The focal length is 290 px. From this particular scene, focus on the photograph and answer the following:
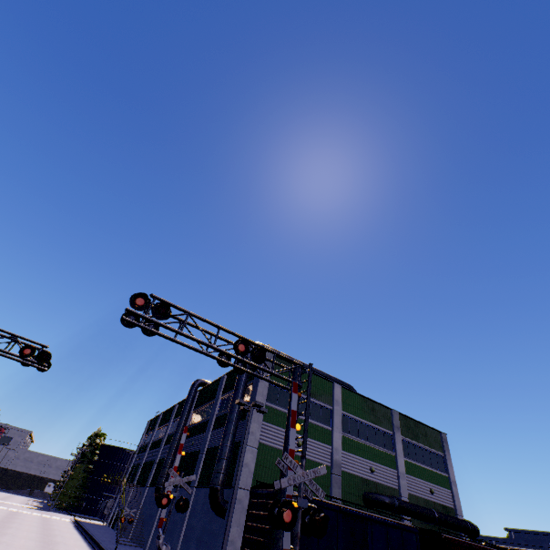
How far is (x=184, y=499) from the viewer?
1697cm

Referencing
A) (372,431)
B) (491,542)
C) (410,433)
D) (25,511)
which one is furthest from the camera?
(491,542)

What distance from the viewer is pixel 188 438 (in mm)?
31085

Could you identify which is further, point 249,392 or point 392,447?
point 392,447

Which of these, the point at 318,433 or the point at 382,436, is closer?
the point at 318,433

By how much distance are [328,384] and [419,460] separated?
1283cm

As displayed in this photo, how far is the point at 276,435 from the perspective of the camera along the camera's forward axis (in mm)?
21916

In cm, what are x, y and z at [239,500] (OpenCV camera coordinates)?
(-232, 1474, 1805)

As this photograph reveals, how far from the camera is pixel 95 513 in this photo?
54.7 meters

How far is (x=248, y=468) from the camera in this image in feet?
63.5

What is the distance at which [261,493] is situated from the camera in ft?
52.5

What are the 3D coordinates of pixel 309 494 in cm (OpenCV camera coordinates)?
(120, 797, 1005)

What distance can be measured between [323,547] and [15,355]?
62.4 ft

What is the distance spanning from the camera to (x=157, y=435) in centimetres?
4319

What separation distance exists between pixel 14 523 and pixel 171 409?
19079mm

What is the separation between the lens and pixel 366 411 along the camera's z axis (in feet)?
93.2

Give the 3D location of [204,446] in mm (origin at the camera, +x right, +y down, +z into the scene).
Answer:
(-6480, 16137, 25905)

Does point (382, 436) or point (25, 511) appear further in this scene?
point (25, 511)

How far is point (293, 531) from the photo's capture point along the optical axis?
9.33m

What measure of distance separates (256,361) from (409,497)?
2574 cm

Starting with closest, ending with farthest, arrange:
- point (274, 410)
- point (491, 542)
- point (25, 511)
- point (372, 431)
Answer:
point (274, 410)
point (372, 431)
point (25, 511)
point (491, 542)

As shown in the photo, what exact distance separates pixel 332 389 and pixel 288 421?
17.3 metres

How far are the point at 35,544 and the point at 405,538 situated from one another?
2529cm
